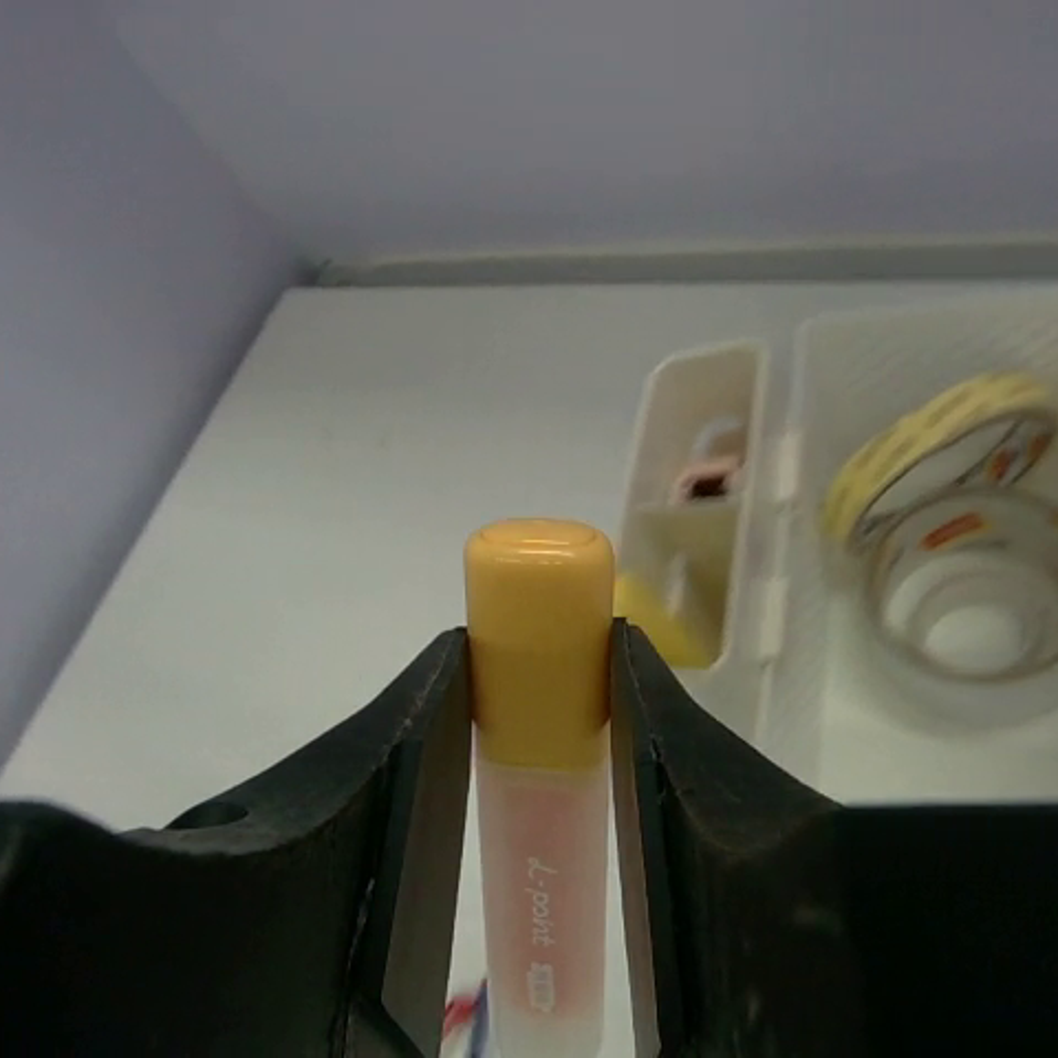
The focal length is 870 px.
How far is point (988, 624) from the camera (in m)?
0.349
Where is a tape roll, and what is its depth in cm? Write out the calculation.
Pixel: (977, 435)
Opposite edges: (825, 502), (1054, 403)
Span in pixels = √((1054 − 825)² + (502 − 403)²) = 249 px
Actual span ≈ 9.6 cm
Depth = focal length × actual span ÷ span in pixels = 870 × 9.6 ÷ 249 = 33.5 cm
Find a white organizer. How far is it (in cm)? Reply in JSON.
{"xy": [792, 682], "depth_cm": 31.3}
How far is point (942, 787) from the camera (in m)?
0.338
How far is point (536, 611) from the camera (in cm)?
13.4
